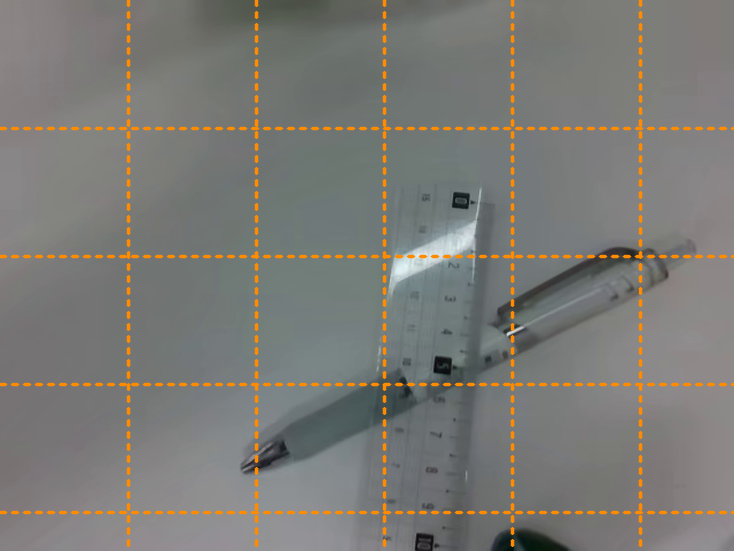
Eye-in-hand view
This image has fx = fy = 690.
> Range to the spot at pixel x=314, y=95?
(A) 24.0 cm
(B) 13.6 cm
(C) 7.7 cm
(A)
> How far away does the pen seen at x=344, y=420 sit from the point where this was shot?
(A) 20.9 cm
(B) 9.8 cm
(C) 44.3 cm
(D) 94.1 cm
(A)
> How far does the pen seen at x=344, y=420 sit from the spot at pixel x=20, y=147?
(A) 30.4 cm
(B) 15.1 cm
(B)
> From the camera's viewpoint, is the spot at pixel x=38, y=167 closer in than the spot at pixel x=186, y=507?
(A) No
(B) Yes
(A)
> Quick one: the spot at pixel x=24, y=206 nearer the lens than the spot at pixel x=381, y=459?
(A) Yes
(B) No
(B)
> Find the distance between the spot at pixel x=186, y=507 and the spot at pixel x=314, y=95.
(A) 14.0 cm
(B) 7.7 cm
(A)
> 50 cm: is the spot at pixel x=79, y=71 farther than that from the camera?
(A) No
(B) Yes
(A)
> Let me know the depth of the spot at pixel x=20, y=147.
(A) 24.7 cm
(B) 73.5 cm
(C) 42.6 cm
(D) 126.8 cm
(A)
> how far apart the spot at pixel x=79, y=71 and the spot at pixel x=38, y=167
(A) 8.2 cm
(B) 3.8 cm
(B)
